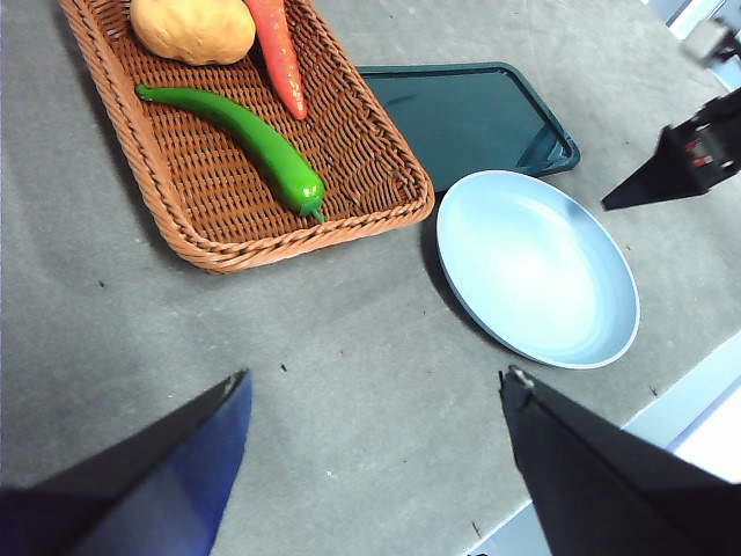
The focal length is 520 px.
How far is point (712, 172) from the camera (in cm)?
41.8
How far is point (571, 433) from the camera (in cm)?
9.5
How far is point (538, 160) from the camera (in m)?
0.560
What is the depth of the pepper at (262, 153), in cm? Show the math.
Actual size ≈ 14.1 cm
Edge pixels: (172, 87), (323, 199)
Size in the image = sqrt((323 - 172)^2 + (199 - 87)^2) = 188 px
Distance from the camera = focal length * actual size / size in the image = 520 * 14.1 / 188 = 39.0 cm
